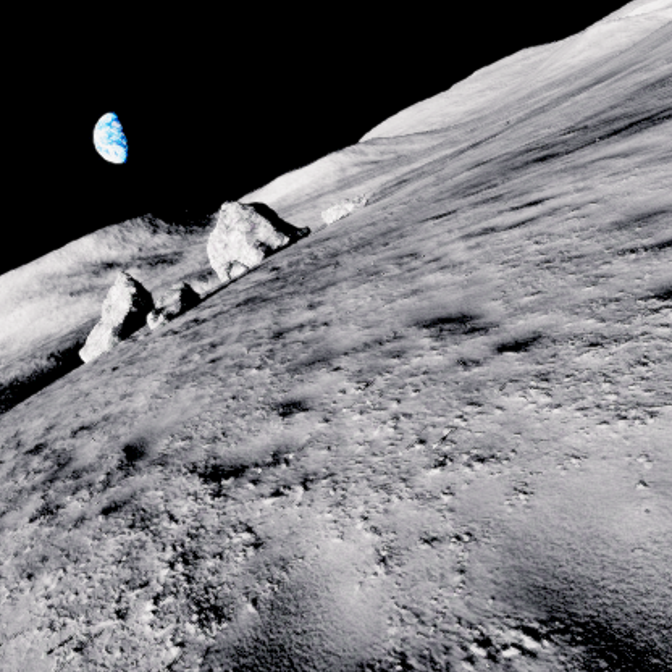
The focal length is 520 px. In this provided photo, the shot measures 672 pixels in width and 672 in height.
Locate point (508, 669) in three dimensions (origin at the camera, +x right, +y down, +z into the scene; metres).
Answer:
(0.68, 1.32, 2.14)

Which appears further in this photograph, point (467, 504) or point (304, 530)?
point (304, 530)

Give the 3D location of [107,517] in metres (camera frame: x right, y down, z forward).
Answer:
(-2.19, 1.73, 4.92)

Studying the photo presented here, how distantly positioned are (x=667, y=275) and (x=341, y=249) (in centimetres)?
1113

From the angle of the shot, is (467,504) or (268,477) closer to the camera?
(467,504)

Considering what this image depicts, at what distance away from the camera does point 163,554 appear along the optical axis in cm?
393

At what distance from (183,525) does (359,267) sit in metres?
7.37

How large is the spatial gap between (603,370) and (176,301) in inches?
823

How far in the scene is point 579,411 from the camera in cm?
335

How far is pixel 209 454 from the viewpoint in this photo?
5.24 metres

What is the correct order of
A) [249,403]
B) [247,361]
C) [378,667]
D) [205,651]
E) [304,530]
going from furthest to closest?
[247,361]
[249,403]
[304,530]
[205,651]
[378,667]

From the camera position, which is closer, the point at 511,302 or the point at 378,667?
the point at 378,667

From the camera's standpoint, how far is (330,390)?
17.7ft

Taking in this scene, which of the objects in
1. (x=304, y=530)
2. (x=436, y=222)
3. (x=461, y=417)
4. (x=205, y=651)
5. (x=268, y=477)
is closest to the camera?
(x=205, y=651)

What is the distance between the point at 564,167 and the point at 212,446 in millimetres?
8879

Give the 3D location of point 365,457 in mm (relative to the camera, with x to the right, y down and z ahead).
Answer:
(216, 911, 3926)

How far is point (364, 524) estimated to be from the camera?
3.27 m

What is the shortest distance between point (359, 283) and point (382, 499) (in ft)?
20.4

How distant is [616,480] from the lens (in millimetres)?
2743

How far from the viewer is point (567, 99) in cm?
2635

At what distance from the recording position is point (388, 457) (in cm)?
380

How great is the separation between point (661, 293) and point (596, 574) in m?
2.74

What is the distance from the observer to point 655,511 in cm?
249
